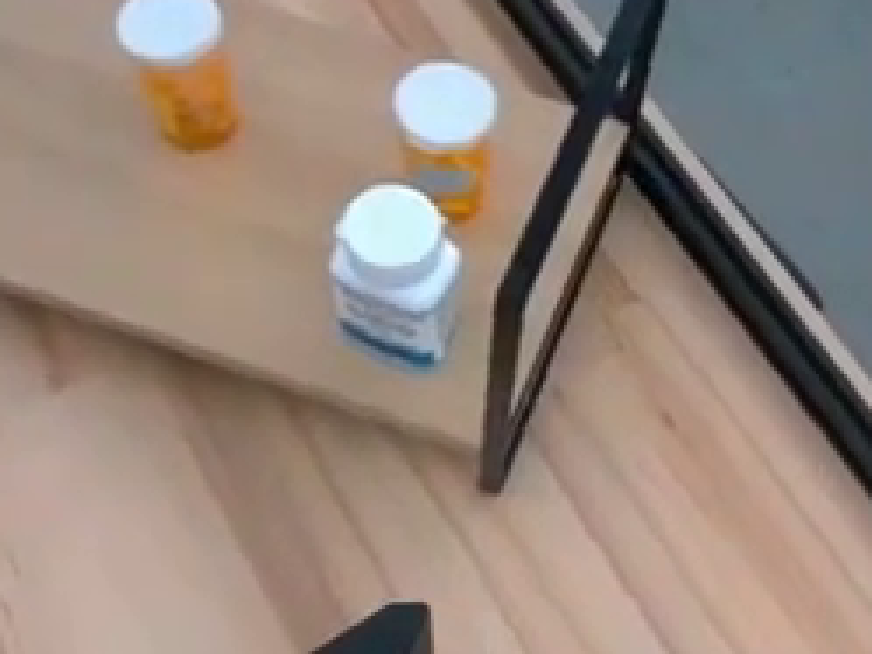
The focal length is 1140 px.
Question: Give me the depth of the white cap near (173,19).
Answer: approximately 50cm

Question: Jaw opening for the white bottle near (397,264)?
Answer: approximately 5cm

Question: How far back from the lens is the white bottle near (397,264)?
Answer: approximately 45cm

